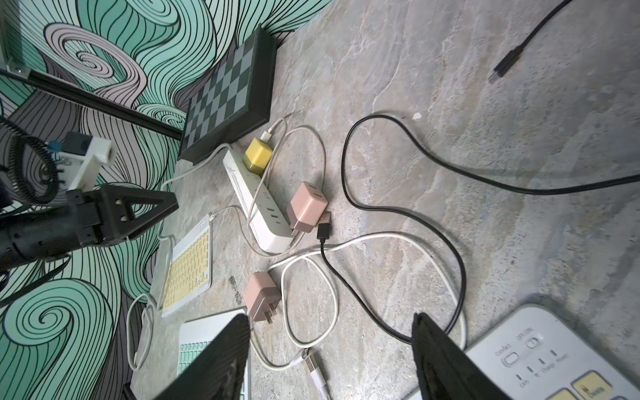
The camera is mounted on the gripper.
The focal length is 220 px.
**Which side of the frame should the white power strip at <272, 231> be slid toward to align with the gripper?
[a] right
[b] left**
a

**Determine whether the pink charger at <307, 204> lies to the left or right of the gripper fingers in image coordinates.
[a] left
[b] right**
a

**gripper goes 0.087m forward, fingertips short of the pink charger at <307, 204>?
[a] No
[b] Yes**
b

